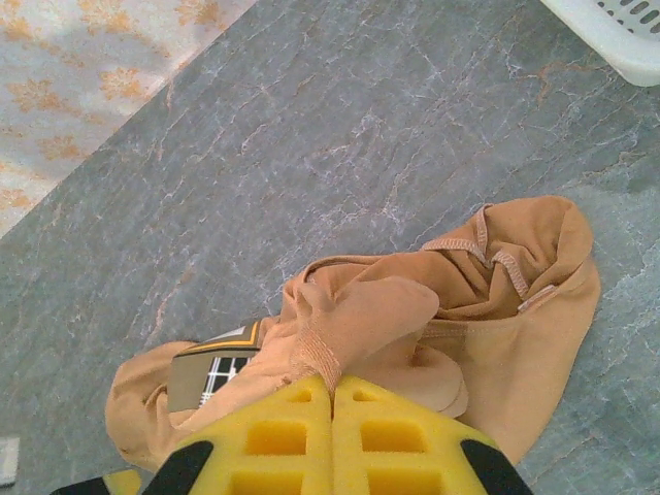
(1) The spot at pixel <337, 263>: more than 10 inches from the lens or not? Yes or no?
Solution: yes
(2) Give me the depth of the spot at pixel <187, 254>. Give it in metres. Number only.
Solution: 0.448
